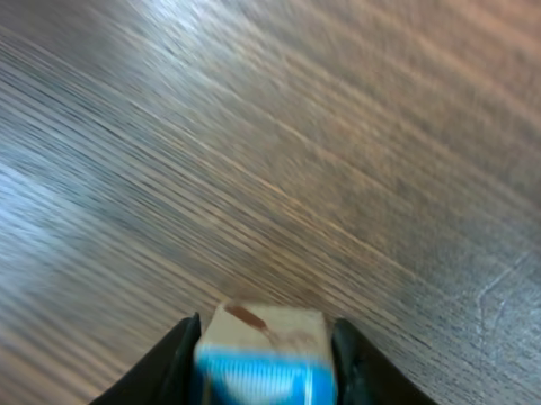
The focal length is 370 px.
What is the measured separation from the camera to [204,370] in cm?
8.0

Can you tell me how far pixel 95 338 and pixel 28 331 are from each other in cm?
2.3

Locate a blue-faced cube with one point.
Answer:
(267, 327)

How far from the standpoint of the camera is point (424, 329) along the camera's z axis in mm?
100

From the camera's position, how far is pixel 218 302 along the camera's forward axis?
105 mm

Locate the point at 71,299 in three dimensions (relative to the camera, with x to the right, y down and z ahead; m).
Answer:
(-0.060, 0.030, 0.110)

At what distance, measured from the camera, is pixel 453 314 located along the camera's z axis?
98 mm

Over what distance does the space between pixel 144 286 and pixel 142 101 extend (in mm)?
52

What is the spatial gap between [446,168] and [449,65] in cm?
2.4

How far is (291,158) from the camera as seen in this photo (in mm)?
93

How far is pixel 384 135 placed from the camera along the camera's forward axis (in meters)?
0.09

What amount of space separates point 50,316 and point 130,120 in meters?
0.07

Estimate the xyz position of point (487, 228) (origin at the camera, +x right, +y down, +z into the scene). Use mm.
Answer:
(55, 7, 92)

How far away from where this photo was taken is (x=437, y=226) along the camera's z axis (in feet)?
0.31

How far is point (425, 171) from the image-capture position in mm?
91

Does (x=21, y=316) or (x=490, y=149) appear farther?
(x=21, y=316)

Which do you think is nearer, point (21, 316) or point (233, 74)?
point (233, 74)
